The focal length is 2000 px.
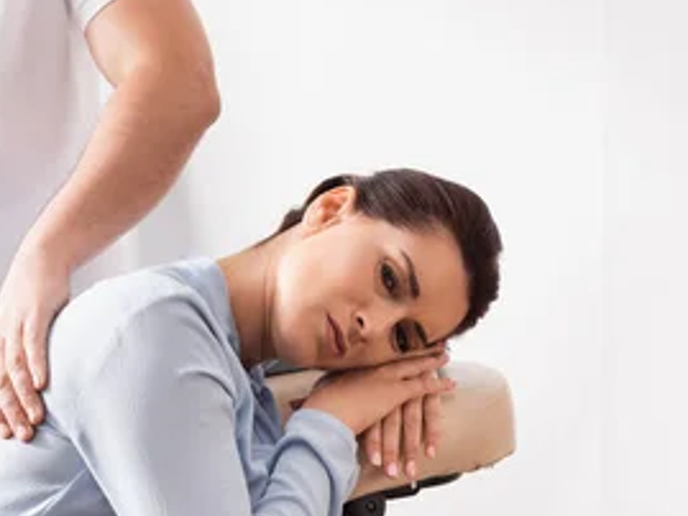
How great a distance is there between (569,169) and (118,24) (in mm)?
2112

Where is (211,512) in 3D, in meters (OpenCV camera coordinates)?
(-0.09, 0.17, 1.36)

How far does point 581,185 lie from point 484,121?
23cm

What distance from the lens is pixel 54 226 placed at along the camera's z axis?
5.10 feet

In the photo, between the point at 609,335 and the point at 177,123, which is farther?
the point at 609,335

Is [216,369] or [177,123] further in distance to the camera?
[177,123]

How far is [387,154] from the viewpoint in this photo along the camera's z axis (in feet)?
12.9

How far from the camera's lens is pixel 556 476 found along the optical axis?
3843mm

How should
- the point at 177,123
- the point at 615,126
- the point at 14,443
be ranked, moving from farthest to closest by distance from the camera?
the point at 615,126 → the point at 177,123 → the point at 14,443

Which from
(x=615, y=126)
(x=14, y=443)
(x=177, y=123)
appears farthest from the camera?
(x=615, y=126)

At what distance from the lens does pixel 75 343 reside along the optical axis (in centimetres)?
140

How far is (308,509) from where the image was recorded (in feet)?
4.76

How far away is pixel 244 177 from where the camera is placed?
4.02 meters

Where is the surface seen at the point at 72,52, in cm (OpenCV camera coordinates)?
(-25, -19, 184)

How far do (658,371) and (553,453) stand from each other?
0.26m

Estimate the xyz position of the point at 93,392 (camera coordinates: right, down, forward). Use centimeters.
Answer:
(-17, 9, 137)

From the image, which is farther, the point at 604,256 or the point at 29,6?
the point at 604,256

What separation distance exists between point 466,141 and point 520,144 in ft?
0.36

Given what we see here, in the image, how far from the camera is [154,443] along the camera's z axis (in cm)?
136

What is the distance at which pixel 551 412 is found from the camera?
3.83 m

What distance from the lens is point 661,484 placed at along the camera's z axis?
3776mm

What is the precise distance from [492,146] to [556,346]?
1.31 ft

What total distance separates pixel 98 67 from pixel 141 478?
0.60m
